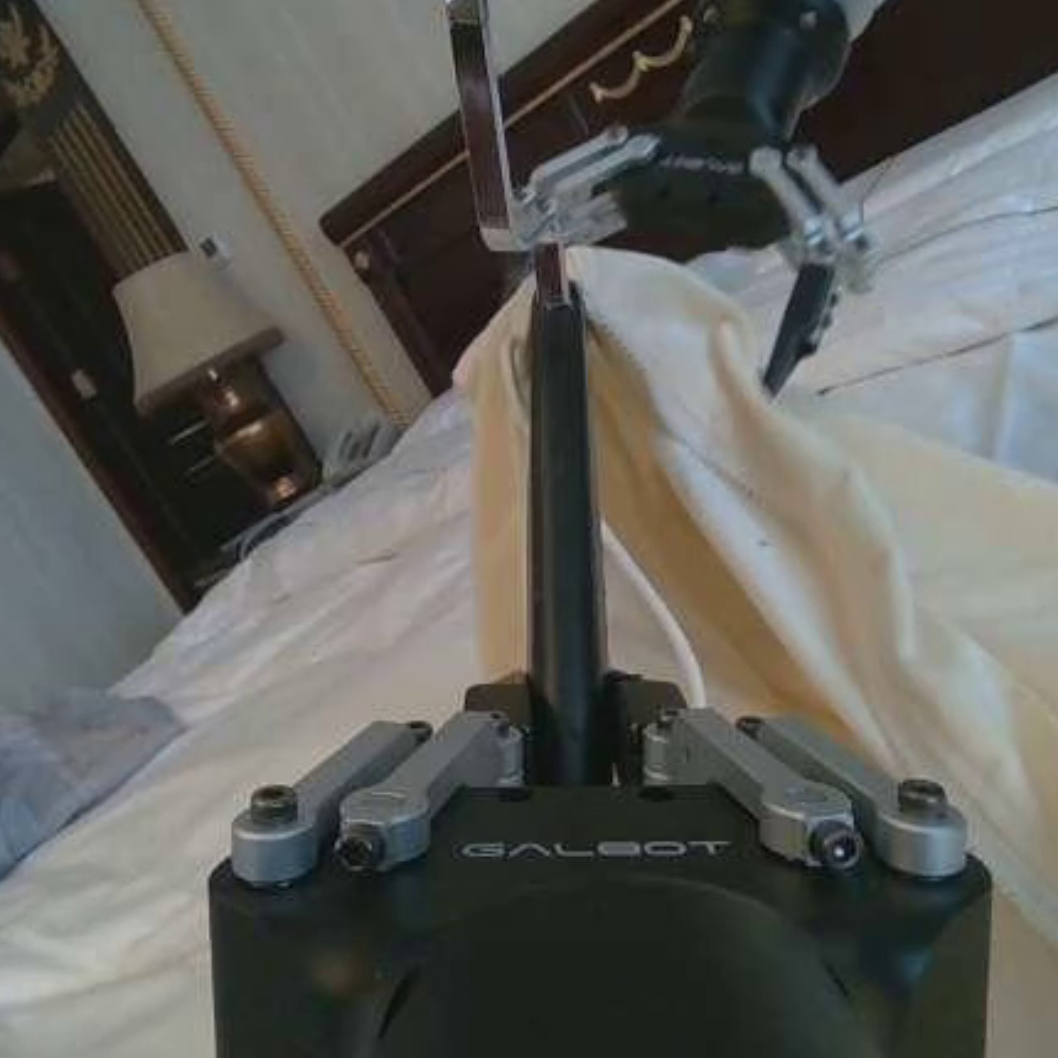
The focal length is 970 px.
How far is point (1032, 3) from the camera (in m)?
1.496
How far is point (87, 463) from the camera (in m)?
3.624
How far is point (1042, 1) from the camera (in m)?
1.489
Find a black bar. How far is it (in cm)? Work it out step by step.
Position in the image: (567, 542)
Endpoints: (530, 518), (596, 515)
Size in pixels = √((596 − 530)² + (518 − 515)²) = 66 px
Physical size ≈ 1.7 cm
Depth = focal length × physical size ÷ size in pixels = 970 × 1.7 ÷ 66 = 25.0 cm
